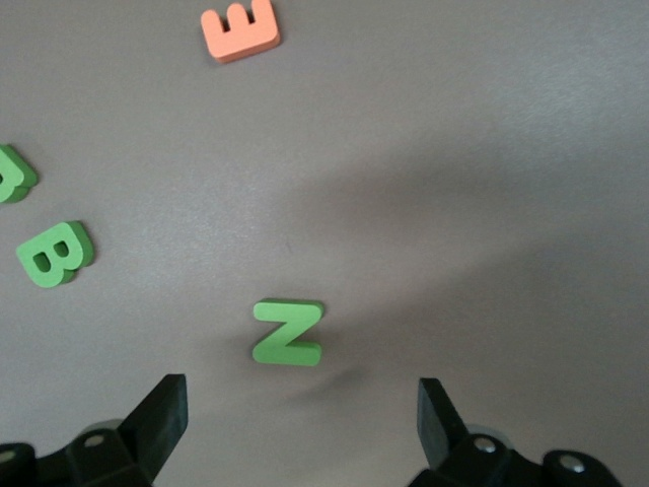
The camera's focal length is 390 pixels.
To face the small green letter near (51, 258) head-on, the hand should translate 12.1 cm to the left and 5.5 cm up.
By my estimate, the small green letter near (51, 258) is 18.5 cm from the camera.
Compared with the fingertips, the orange letter near (246, 40) sits off to the side by 2.5 cm to the left.
In the pointing direction, the distance still to close between the jaws and the orange letter near (246, 40) is 2.0 cm.
